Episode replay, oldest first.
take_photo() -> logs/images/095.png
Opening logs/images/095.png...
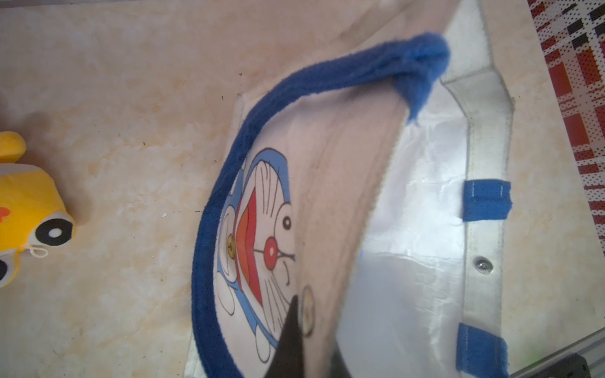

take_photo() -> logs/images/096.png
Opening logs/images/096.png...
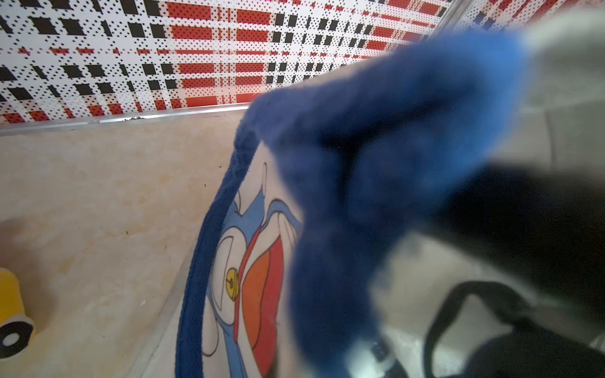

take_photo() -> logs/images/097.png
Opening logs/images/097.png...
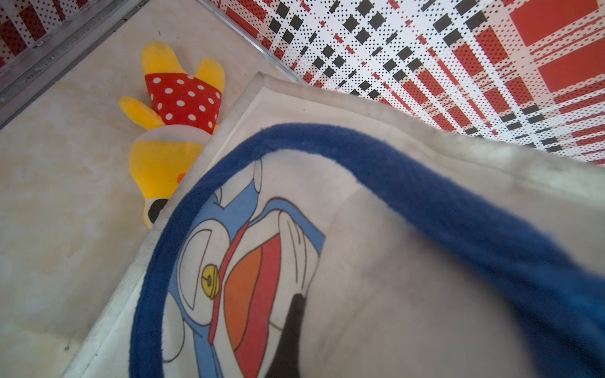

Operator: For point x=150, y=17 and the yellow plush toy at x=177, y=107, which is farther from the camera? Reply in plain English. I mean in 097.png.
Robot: I think point x=150, y=17.
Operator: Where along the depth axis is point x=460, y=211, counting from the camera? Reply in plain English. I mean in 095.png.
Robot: 21.8 centimetres.
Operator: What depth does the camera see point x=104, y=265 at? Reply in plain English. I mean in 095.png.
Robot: Somewhere near 29.2 centimetres.
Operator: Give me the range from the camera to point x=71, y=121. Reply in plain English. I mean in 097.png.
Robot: Maybe 24.7 centimetres.
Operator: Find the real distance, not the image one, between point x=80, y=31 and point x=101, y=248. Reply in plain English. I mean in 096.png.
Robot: About 31.7 centimetres, straight-line.
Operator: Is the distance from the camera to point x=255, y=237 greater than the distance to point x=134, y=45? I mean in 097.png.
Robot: no
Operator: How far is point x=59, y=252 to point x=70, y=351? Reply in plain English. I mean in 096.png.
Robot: ~12.3 centimetres
